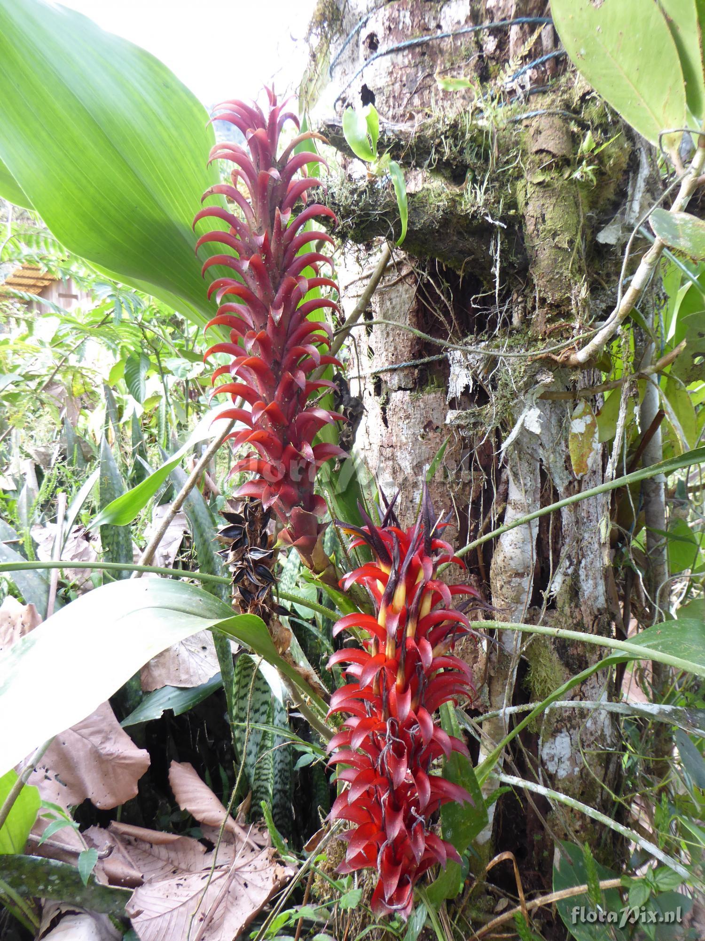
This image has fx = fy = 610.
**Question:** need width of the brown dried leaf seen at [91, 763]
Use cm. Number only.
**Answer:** 11.0

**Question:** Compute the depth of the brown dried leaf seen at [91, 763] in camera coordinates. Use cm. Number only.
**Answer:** 56.3

